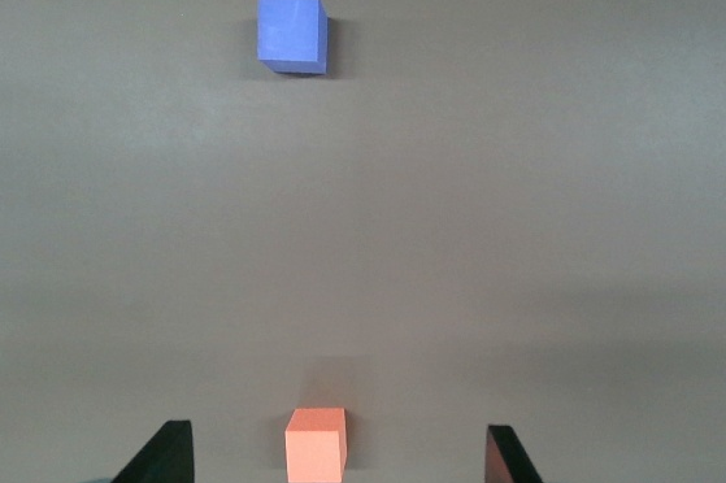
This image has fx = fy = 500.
(1) Give the straight-line distance between the orange block @ (314,434) and the tool tip.
[A] 41.4cm
[B] 19.2cm
Solution: A
(2) How far off is the blue block @ (291,44) from the fingertips in each gripper direction?
[A] 6.9cm left / 22.1cm down / 35.0cm forward
[B] 6.9cm left / 22.1cm up / 35.0cm forward
[C] 6.9cm right / 22.1cm down / 35.0cm forward
[D] 6.9cm right / 22.1cm up / 35.0cm forward
Solution: B
